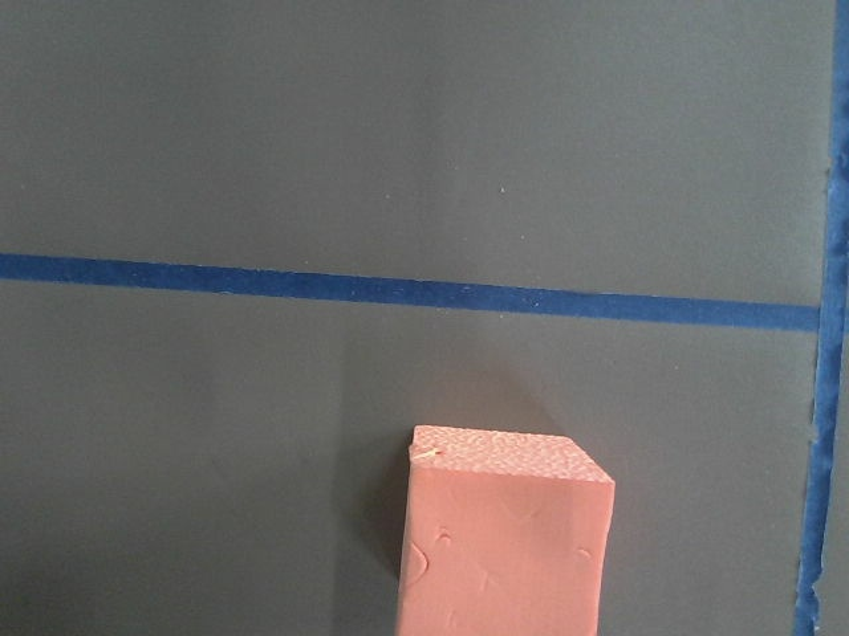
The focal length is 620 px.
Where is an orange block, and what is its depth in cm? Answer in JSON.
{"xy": [511, 509], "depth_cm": 17.5}
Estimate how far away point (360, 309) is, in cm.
23.6
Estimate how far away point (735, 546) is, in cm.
23.8
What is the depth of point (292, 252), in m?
0.235
